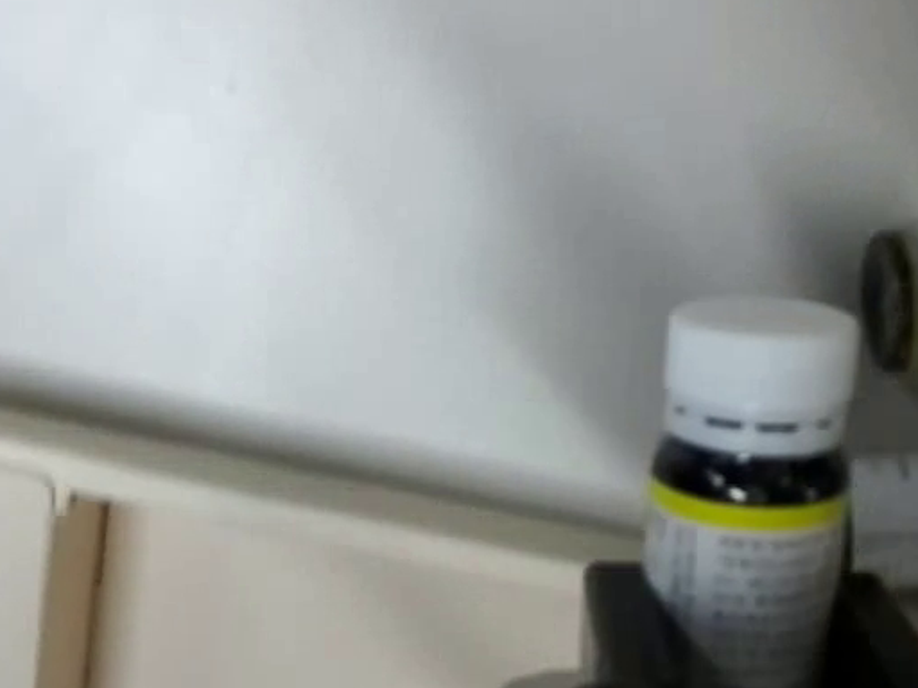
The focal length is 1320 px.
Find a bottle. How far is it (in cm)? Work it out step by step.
Location: (755, 412)
Edges: (647, 580), (835, 595)
Size in pixels = √((835 - 647)² + (595 - 580)²) = 189 px
True size ≈ 2.2 cm
Depth = focal length × true size / size in pixels = 1320 × 2.2 / 189 = 15.4 cm
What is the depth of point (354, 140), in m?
0.226
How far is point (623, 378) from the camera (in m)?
0.240
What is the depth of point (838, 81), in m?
0.221
